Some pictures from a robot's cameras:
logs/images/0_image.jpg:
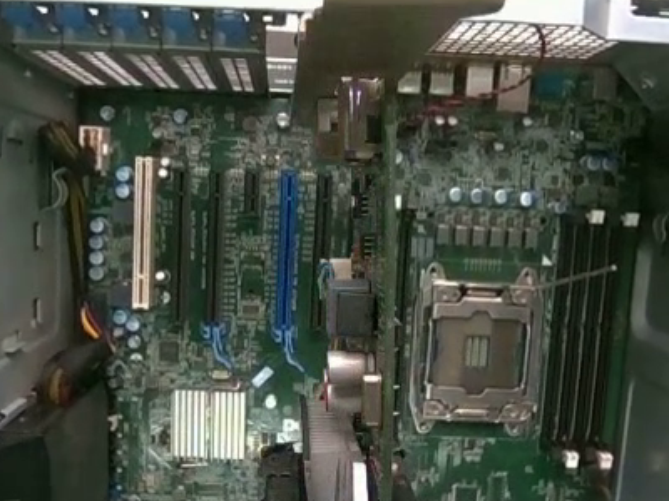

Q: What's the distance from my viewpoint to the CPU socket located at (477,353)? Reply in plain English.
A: Its depth is about 392 mm.
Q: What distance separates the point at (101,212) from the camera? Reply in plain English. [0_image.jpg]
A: It's about 371 mm away.
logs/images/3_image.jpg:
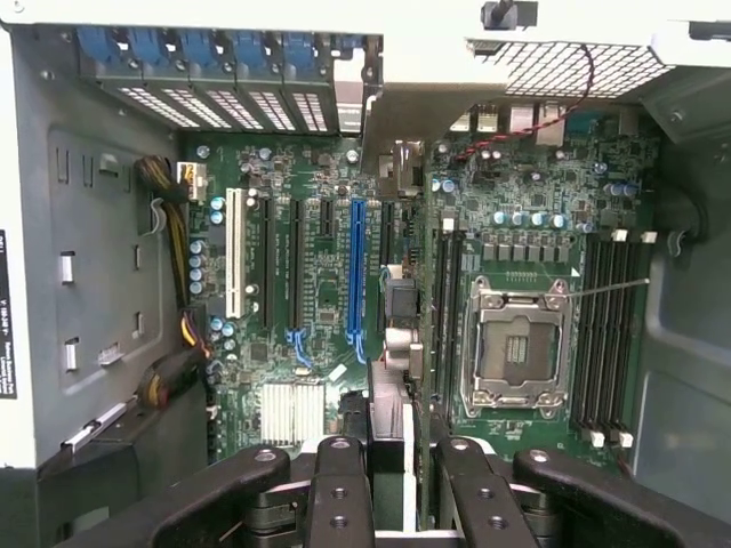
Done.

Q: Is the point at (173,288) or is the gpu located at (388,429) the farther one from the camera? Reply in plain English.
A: I'd go with the point at (173,288).
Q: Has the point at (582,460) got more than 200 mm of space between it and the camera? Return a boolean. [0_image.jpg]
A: True
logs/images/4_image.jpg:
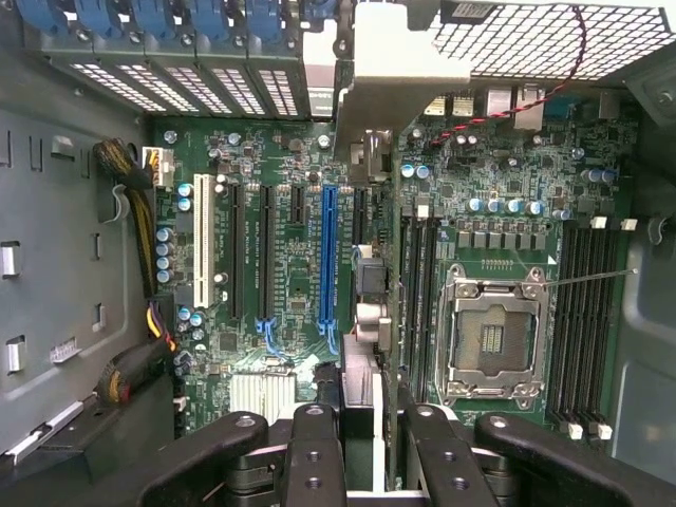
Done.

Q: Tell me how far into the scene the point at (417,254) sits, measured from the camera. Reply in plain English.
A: 277 mm from the camera.
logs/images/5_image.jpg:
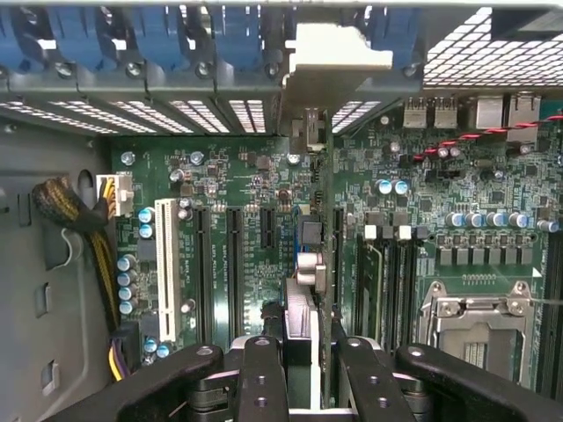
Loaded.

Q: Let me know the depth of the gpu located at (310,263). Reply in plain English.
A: The camera is 129 mm from the gpu located at (310,263).
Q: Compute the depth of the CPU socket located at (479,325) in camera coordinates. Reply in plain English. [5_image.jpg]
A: About 221 mm from the camera.
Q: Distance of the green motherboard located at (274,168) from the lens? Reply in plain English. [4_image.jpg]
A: That's 273 mm.
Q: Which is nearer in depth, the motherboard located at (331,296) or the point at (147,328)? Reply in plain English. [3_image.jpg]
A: The point at (147,328) is nearer.
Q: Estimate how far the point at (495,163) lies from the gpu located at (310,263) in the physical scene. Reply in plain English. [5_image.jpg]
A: My estimate is 157 mm.
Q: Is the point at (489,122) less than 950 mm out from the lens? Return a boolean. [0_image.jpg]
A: True
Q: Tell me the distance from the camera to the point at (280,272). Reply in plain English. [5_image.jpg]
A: Depth: 217 mm.
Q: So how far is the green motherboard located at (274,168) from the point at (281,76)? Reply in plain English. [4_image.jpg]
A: Estimated: 91 mm.
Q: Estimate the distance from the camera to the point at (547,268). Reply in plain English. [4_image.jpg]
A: About 283 mm.
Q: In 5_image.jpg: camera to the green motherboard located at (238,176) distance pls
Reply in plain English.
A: I'd estimate 211 mm.
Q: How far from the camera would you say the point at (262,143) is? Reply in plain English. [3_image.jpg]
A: Its depth is about 300 mm.
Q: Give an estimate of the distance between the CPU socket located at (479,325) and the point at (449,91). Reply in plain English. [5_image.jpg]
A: Best guess: 148 mm.
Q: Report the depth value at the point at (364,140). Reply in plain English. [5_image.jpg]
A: About 211 mm from the camera.
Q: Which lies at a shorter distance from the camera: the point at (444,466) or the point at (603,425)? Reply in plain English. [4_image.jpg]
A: Going with the point at (444,466).
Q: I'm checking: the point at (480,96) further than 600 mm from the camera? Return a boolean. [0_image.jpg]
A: False
